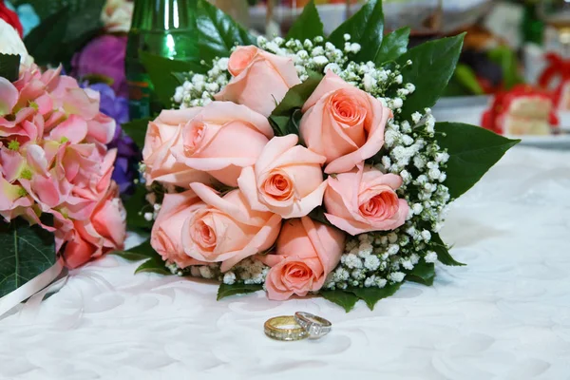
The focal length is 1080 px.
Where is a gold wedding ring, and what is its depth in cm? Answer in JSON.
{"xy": [284, 329], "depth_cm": 52.6}
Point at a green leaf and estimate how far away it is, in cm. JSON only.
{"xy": [428, 71], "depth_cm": 60.0}
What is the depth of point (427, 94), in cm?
59.8
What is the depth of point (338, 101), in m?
0.560
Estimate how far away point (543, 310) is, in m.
0.561
